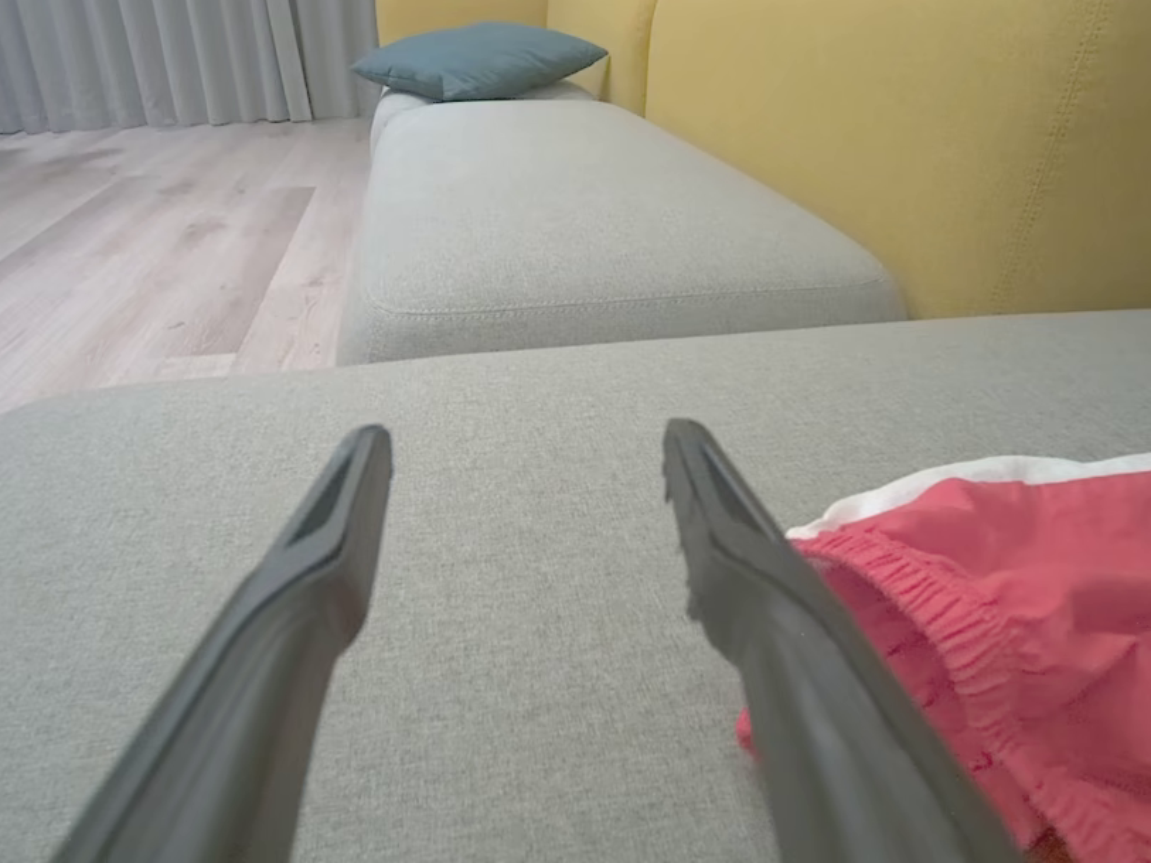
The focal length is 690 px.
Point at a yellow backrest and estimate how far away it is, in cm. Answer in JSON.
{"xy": [1017, 75], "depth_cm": 58.6}
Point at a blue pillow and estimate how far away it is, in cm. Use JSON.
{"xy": [496, 58], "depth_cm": 161.8}
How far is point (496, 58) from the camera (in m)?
1.618
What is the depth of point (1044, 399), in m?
0.379
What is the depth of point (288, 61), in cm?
335.5
